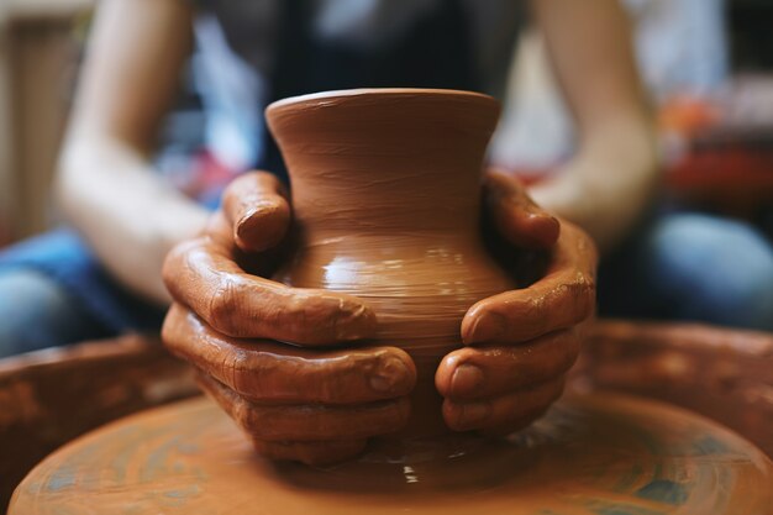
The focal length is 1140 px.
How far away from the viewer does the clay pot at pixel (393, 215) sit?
It's roughly 45.5 cm from the lens.

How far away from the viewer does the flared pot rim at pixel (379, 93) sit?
It's roughly 43.5 cm from the lens.

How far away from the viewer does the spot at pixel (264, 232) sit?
It's roughly 43.7 cm from the lens.

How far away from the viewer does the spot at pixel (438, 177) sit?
It's roughly 45.9 cm from the lens.

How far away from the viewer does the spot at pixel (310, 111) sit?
It's roughly 44.4 cm from the lens.

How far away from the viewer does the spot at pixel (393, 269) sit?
It's roughly 44.5 cm from the lens.

